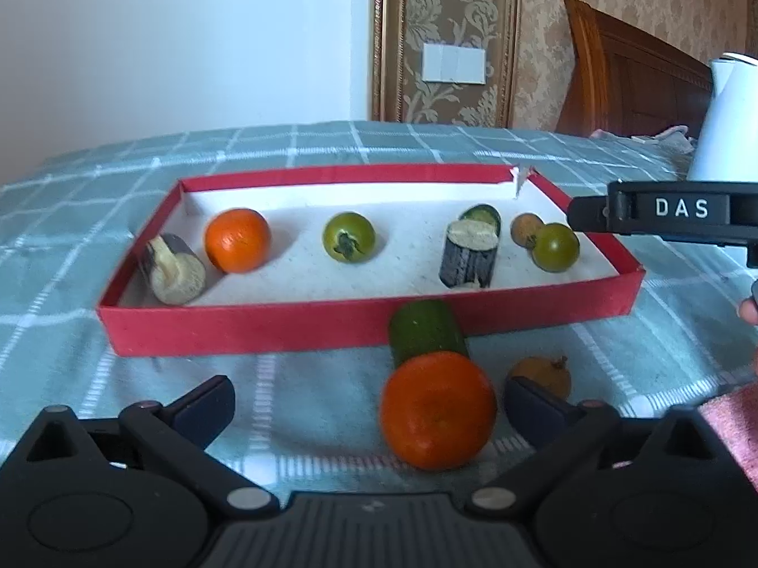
Input: Flicking between left and right images of a stereo camera here, which would appear to jump less: the orange @ column 437, row 402 or the green fruit @ column 347, row 237?
Output: the green fruit
Input: If you rotated this photo by 180 degrees, would the green fruit @ column 347, row 237 be the lower of the two, compared with the orange @ column 437, row 402?
Output: yes
Input: Scanning this photo from top to bottom, which do you reach first, the orange @ column 437, row 402 or the green fruit @ column 347, row 237?
Output: the green fruit
